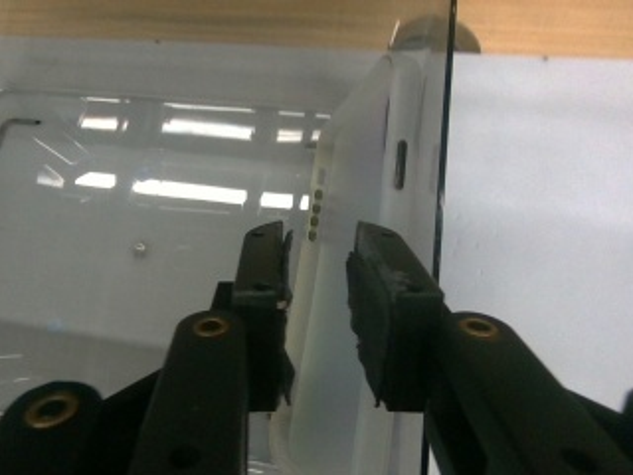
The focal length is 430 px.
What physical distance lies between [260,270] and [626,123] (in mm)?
210

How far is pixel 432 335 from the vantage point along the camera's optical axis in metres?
0.078

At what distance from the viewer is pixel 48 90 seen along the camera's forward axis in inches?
8.71

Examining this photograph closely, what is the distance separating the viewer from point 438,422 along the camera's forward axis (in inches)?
2.88

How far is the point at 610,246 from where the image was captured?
201mm

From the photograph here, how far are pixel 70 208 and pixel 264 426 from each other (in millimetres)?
142

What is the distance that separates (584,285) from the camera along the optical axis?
0.646 ft

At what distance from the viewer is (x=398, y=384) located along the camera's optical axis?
0.080m

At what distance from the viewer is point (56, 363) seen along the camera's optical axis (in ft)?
0.618

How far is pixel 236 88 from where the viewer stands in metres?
0.220

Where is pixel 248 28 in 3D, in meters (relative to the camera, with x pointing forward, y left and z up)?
(0.229, 0.037, 0.113)

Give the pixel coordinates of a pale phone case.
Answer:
[362,149]

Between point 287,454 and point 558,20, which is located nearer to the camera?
point 287,454

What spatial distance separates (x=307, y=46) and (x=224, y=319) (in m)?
0.191

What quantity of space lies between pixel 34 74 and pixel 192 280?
0.495ft

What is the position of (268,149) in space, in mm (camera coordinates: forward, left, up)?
(212, 24, 44)

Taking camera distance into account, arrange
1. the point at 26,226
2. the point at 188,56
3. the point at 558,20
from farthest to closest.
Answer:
the point at 558,20 > the point at 188,56 > the point at 26,226

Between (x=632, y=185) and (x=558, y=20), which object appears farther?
(x=558, y=20)
